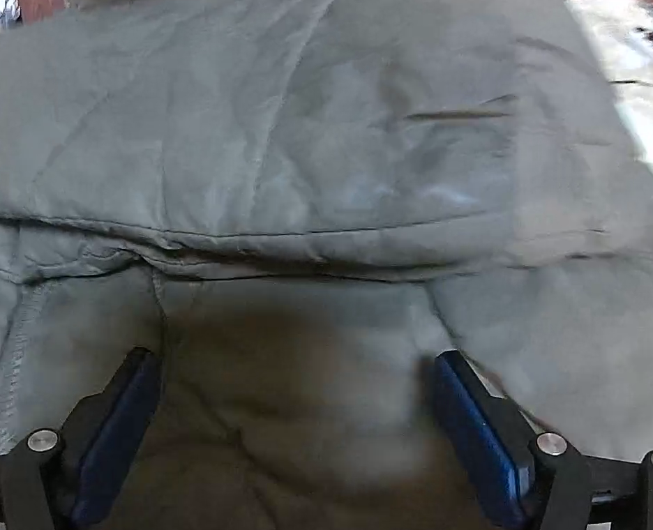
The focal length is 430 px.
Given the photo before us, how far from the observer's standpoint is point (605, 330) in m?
0.114

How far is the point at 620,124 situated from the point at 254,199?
15.6cm

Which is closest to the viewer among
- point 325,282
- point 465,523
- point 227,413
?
point 465,523

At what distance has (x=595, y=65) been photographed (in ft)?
0.526

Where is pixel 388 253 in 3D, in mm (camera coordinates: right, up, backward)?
(17, 3, -114)

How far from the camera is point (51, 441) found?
0.067 m

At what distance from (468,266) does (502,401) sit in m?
0.050

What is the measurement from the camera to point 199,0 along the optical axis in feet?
0.563

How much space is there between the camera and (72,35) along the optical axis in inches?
6.19

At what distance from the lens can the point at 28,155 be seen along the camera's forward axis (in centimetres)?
12.0

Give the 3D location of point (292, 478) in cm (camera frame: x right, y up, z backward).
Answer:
(-0.8, -5.7, -10.5)

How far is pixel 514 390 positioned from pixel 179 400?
0.098m

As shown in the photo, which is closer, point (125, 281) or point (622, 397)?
point (622, 397)

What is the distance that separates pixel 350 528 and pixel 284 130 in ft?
0.367

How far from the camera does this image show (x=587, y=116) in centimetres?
14.4

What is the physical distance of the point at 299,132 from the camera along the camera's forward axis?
119 mm

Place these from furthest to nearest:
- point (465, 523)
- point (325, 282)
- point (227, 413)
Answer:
point (325, 282)
point (227, 413)
point (465, 523)

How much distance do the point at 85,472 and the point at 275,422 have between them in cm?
5.8

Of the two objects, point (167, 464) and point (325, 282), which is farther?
point (325, 282)

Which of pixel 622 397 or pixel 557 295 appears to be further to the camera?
pixel 557 295

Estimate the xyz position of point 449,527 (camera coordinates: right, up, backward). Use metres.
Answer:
(0.033, -0.069, -0.094)

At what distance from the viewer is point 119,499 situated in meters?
0.101

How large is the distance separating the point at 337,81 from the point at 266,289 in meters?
0.069
